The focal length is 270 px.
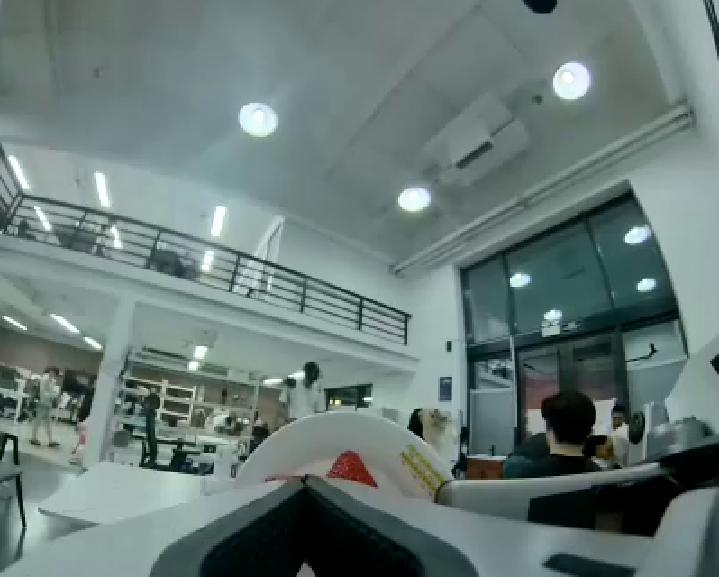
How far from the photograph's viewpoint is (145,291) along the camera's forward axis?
2921 mm

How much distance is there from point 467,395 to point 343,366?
8.006ft

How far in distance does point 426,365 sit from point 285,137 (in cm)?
486.9

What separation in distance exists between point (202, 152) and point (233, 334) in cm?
330.4

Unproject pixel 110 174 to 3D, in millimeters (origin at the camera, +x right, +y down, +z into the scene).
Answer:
(-4985, -2751, 4222)

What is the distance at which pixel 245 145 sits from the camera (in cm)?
446.9

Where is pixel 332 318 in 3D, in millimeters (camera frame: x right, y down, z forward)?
(-478, 532, 4924)

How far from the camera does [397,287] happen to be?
20.590ft

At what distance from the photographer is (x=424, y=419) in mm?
4434

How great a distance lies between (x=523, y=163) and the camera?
4603 millimetres

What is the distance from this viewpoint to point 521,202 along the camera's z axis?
447.3 cm

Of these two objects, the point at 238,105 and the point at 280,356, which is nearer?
the point at 238,105

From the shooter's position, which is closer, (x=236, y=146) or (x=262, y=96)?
(x=262, y=96)

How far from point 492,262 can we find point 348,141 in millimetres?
3432

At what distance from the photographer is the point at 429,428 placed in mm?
4373

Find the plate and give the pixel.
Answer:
[341,439]

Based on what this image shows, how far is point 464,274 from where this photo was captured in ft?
19.080

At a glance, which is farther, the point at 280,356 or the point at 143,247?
the point at 280,356
